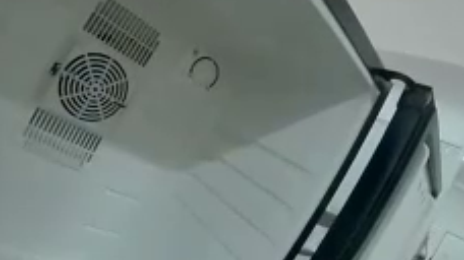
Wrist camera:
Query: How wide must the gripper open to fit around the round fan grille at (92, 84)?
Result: Approximately 8.4 centimetres.
